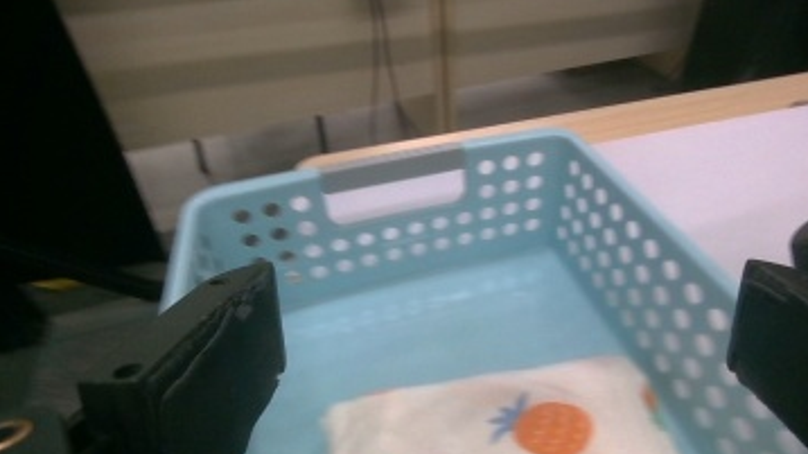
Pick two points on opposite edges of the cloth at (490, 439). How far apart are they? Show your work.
True span: about 14.6 cm
Endpoints: (330, 439), (669, 439)
Apparent span = 669 - 330 = 339 px
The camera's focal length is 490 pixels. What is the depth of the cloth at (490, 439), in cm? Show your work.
Distance = focal length * true span / apparent span = 490 * 14.6 / 339 = 21.1 cm
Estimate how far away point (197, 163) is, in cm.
164.8
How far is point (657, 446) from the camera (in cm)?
20.8
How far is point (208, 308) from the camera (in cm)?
7.5
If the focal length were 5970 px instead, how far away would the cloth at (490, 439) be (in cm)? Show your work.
Distance = focal length * true span / apparent span = 5970 * 14.6 / 339 = 257.1 cm
